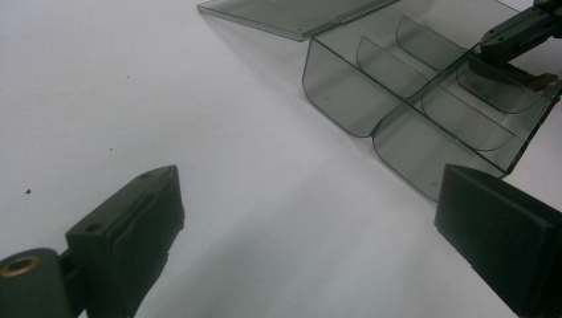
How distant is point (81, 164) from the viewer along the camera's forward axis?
150 mm

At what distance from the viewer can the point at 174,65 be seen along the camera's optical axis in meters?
0.203

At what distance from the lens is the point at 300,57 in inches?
8.98

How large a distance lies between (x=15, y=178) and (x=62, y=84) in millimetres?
68

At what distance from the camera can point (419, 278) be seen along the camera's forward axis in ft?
0.463

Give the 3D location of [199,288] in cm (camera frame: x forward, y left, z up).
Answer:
(12.5, 3.6, -5.6)

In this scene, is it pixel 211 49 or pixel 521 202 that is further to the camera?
pixel 211 49

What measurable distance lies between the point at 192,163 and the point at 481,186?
0.438 ft

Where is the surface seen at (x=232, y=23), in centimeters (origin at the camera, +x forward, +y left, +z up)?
(24.3, 4.1, 11.6)

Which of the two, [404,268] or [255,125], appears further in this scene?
[255,125]

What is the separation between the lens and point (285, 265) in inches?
5.35

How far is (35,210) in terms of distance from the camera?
0.440ft

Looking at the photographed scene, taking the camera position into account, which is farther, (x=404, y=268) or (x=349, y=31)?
(x=349, y=31)

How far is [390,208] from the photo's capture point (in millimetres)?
161

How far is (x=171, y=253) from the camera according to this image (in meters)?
0.131

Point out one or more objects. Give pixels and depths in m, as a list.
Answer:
- box [345, 92]: 0.170 m

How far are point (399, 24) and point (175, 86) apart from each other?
19.1 centimetres
